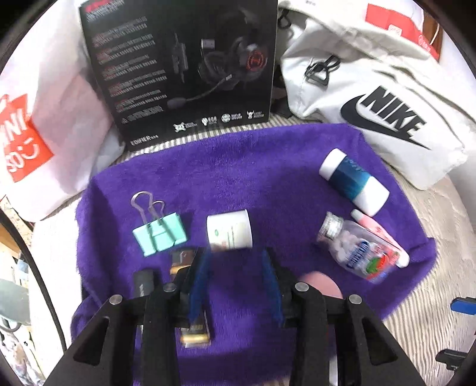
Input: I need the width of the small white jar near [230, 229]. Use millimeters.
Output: It measures about 32 millimeters.
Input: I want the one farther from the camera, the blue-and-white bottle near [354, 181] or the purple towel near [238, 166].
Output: The farther one is the purple towel.
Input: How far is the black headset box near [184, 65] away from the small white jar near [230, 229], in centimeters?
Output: Close to 17.8 centimeters.
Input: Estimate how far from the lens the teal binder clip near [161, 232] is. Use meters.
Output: The depth is 0.143 meters.
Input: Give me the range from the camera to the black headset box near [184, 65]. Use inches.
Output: 5.9 inches from the camera.
